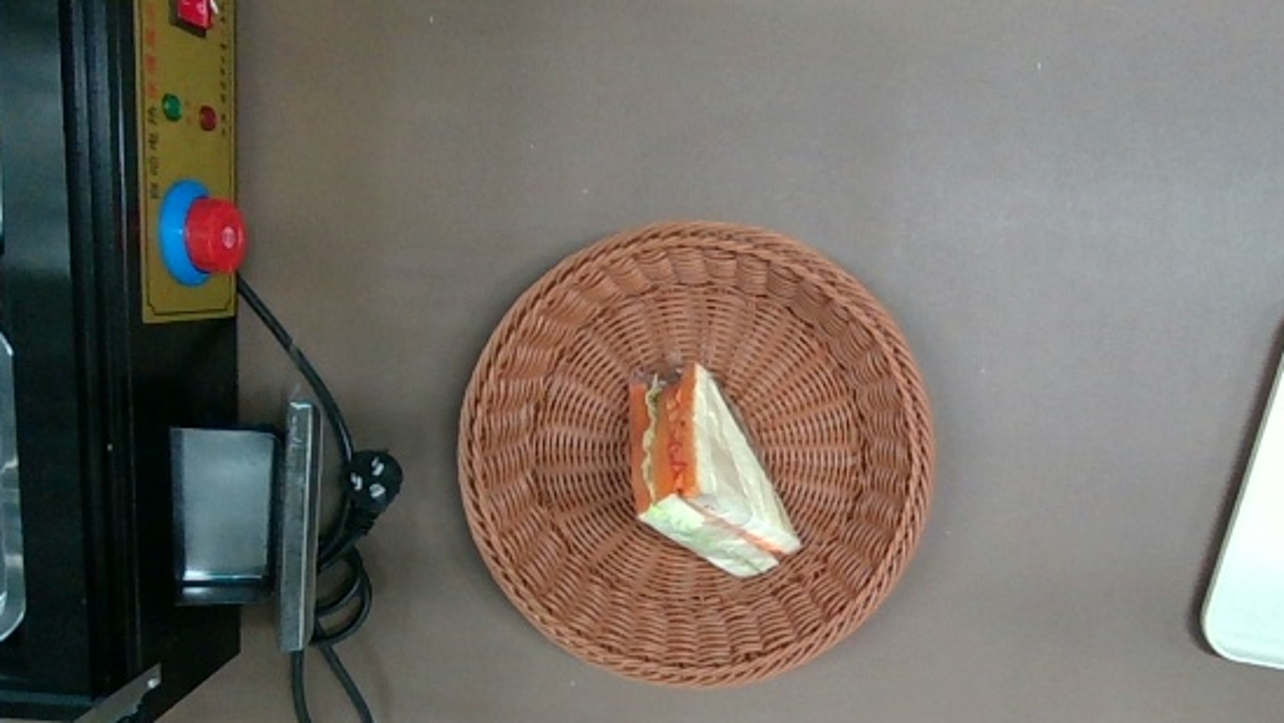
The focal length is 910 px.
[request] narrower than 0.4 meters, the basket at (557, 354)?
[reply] yes
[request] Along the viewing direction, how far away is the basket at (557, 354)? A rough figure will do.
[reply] About 58 centimeters from the camera.
